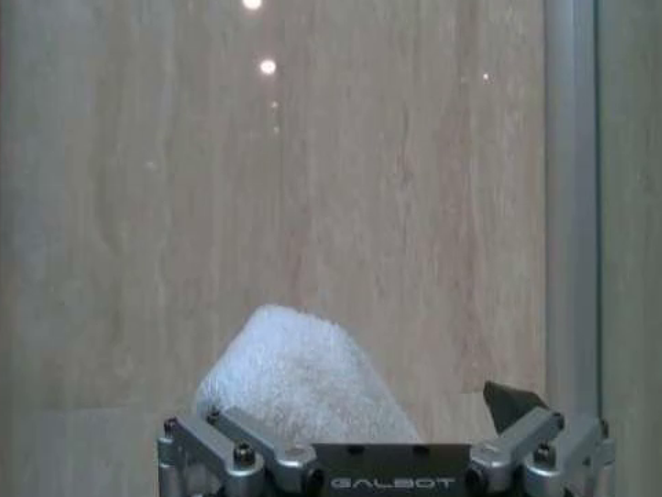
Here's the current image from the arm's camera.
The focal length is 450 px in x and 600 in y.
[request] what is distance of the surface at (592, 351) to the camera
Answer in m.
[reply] About 0.362 m
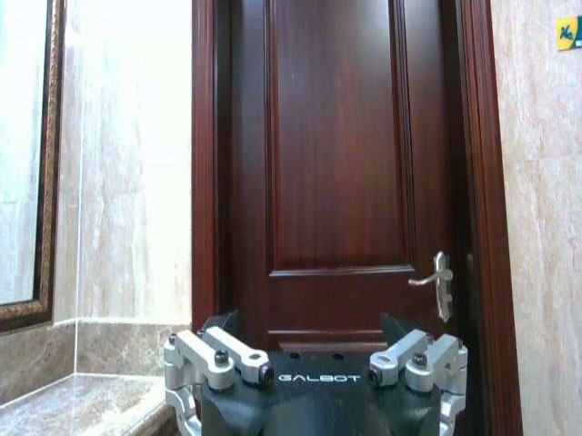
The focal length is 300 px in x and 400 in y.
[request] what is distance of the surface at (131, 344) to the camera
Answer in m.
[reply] About 0.829 m
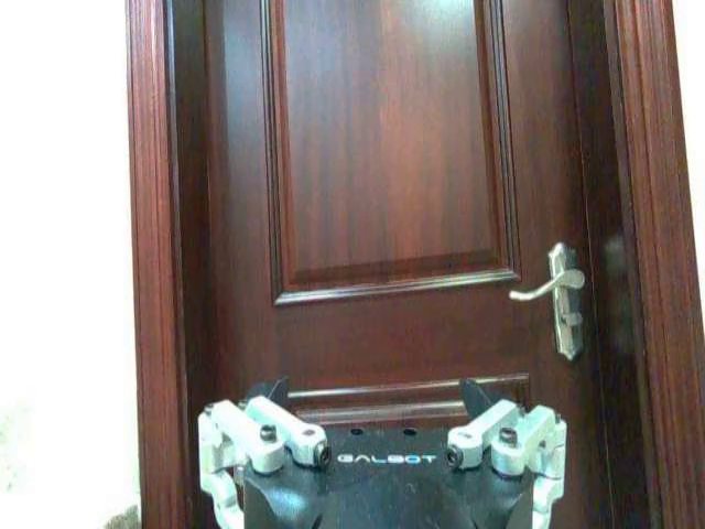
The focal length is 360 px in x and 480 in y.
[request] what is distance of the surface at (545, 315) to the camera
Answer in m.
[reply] About 0.587 m
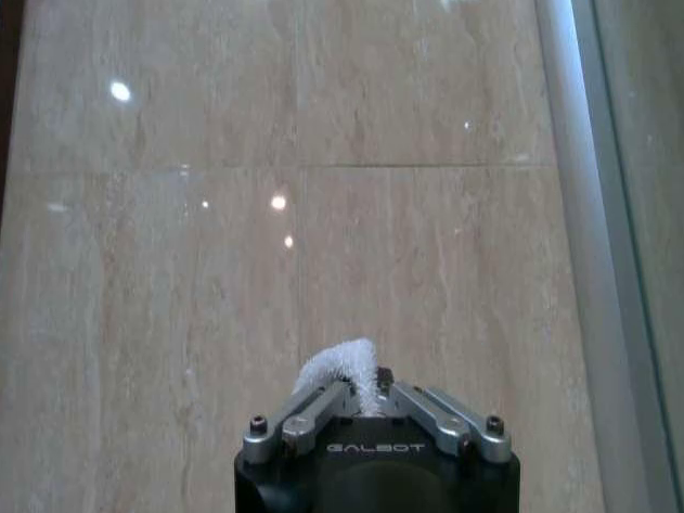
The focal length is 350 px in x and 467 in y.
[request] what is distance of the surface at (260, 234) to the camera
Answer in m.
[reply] About 0.296 m
